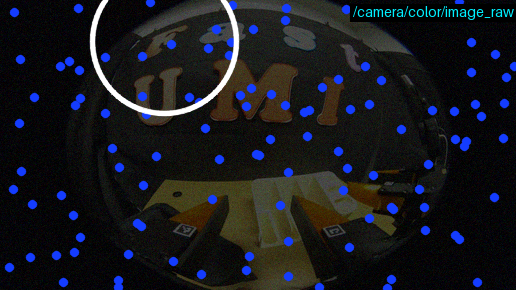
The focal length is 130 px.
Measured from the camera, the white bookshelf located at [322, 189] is 40cm away.
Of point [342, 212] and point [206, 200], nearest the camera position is point [342, 212].
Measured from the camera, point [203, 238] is 6cm away.
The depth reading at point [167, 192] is 53cm.
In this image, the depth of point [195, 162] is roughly 60cm.
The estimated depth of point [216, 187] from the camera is 61cm.
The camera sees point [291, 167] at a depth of 69cm.
